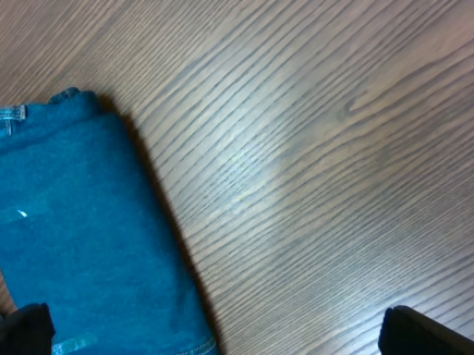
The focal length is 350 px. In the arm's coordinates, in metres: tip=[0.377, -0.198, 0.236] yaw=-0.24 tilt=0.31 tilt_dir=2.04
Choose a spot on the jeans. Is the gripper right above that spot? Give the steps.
Jeans: at (77, 228)
Spot straight below the gripper: (270, 182)
Error right in the image: about -0.169 m
Error up in the image: about -0.040 m
Image right, in the arm's axes = (cos(yaw), sin(yaw)) = (cos(-0.24), sin(-0.24)) = (0.971, -0.238)
Image up, in the arm's axes = (-sin(yaw), cos(yaw)) = (0.238, 0.971)
Move = error right * image right + error up * image up = -0.169 * (0.971, -0.238) + (-0.040) * (0.238, 0.971) = (-0.174, 0.001) m
Goal = tip + move = (0.377, -0.198) + (-0.174, 0.001) = (0.203, -0.197) m
Length of the move = sqrt((-0.174)^2 + 0.001^2) = 0.174 m
Lined up (within 0.02 m)? 0.174 >= 0.02, so no
